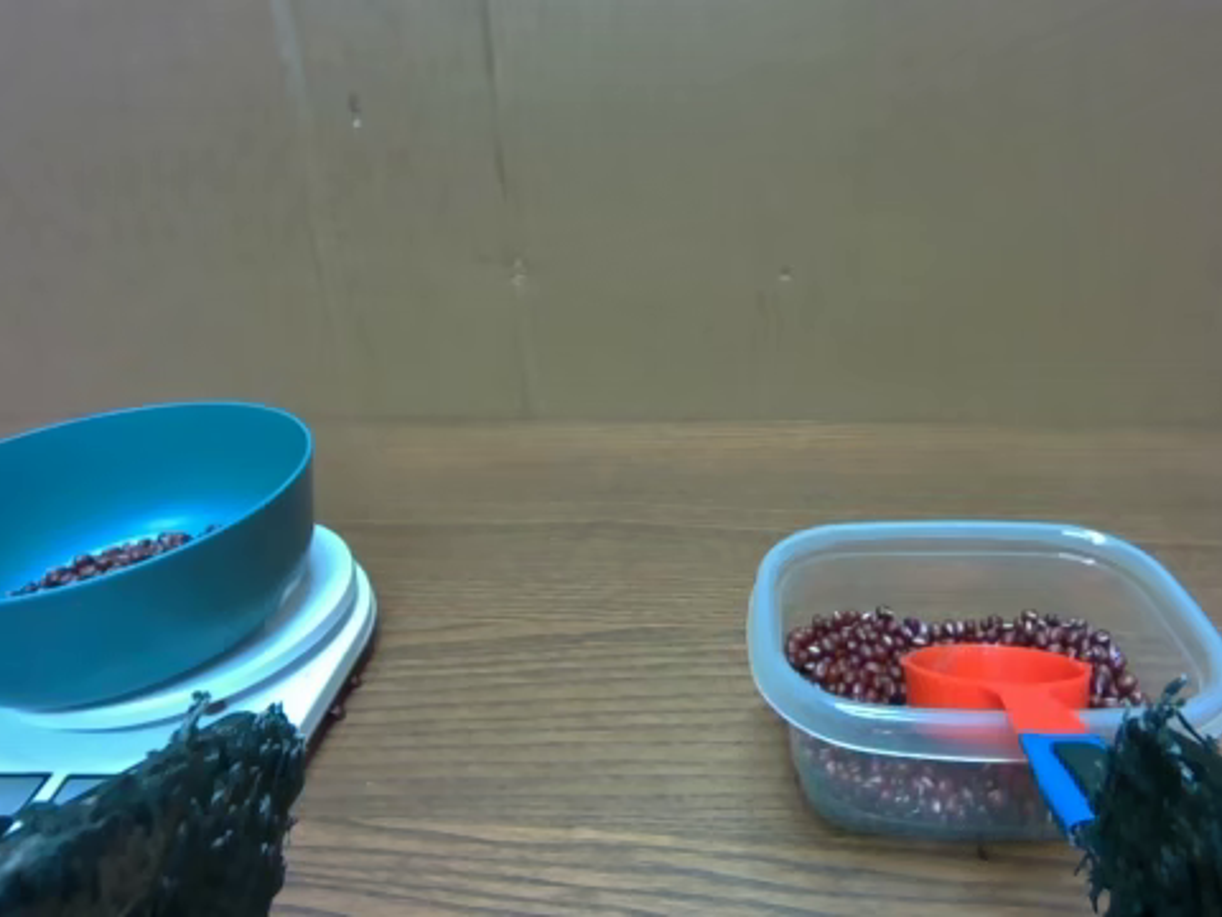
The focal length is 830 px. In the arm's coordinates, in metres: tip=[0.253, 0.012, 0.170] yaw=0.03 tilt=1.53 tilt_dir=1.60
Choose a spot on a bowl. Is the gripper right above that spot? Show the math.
Bowl: pixel (120, 475)
Going straight down, the gripper lands: below the picture
Error right in the picture ≈ -0.293 m
Error up in the picture ≈ 0.283 m
Picture right, in the arm's axes = (cos(yaw), sin(yaw)) = (cos(0.03), sin(0.03)) = (1.000, 0.030)
Picture up, in the arm's axes = (-sin(yaw), cos(yaw)) = (-0.030, 1.000)
Move = error right × picture right + error up × picture up = -0.293 × (1.000, 0.030) + 0.283 × (-0.030, 1.000) = (-0.301, 0.274) m
Target = tip + move = (0.253, 0.012) + (-0.301, 0.274) = (-0.048, 0.286) m
Distance to move = √((-0.301)² + 0.274²) = 0.407 m
Lined up (within 0.02 m)? 0.407 ≥ 0.02, so no
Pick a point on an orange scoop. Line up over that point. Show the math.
Orange scoop: pixel (1037, 701)
Going straight down, the gripper lands: below the picture
Error right in the picture ≈ 0.098 m
Error up in the picture ≈ 0.123 m
Picture right, in the arm's axes = (cos(yaw), sin(yaw)) = (cos(0.03), sin(0.03)) = (1.000, 0.030)
Picture up, in the arm's axes = (-sin(yaw), cos(yaw)) = (-0.030, 1.000)
Move = error right × picture right + error up × picture up = 0.098 × (1.000, 0.030) + 0.123 × (-0.030, 1.000) = (0.094, 0.126) m
Target = tip + move = (0.253, 0.012) + (0.094, 0.126) = (0.347, 0.138) m
Distance to move = √(0.094² + 0.126²) = 0.157 m
Lined up before the move (within 0.02 m)? 0.157 ≥ 0.02, so no
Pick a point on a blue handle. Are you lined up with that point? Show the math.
Blue handle: pixel (1060, 790)
Going straight down, the gripper lands: below the picture
Error right in the picture ≈ 0.082 m
Error up in the picture ≈ 0.072 m
Picture right, in the arm's axes = (cos(yaw), sin(yaw)) = (cos(0.03), sin(0.03)) = (1.000, 0.030)
Picture up, in the arm's axes = (-sin(yaw), cos(yaw)) = (-0.030, 1.000)
Move = error right × picture right + error up × picture up = 0.082 × (1.000, 0.030) + 0.072 × (-0.030, 1.000) = (0.080, 0.074) m
Target = tip + move = (0.253, 0.012) + (0.080, 0.074) = (0.333, 0.086) m
Distance to move = √(0.080² + 0.074²) = 0.109 m
Lined up (within 0.02 m)? 0.109 ≥ 0.02, so no
